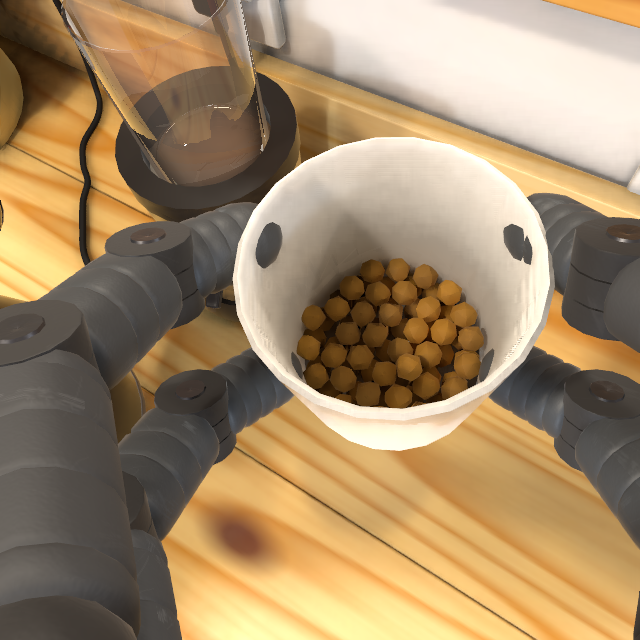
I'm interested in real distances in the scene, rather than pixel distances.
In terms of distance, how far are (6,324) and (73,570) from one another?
45 millimetres

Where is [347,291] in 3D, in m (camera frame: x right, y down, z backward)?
(0.007, -0.008, -0.154)

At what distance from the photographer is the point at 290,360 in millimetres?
140

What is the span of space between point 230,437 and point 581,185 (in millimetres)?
331

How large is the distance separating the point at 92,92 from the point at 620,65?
19.99 inches

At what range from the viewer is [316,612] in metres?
0.378

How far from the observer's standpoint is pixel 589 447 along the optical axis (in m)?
0.113

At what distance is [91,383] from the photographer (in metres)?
0.076

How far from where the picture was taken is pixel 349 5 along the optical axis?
38.1 centimetres

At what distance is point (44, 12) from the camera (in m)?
0.564

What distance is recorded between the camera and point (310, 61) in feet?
1.464

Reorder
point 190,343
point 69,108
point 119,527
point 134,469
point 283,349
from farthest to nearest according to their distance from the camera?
point 69,108
point 190,343
point 283,349
point 134,469
point 119,527

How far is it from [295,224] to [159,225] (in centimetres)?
3.1

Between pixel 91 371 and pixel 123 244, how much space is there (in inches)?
1.38

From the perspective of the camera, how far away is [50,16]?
564 millimetres

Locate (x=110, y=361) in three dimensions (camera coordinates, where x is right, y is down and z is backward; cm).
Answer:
(-3.2, 0.6, -8.9)

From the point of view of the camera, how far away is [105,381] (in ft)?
0.295

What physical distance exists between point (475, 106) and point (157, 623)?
38.3 cm

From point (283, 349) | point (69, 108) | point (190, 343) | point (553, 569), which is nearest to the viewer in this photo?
point (283, 349)

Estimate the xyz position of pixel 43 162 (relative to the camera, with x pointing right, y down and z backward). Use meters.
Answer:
(-0.274, -0.156, -0.577)

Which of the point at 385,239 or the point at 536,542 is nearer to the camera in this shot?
the point at 385,239

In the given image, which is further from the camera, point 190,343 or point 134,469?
point 190,343

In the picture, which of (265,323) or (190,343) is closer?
(265,323)
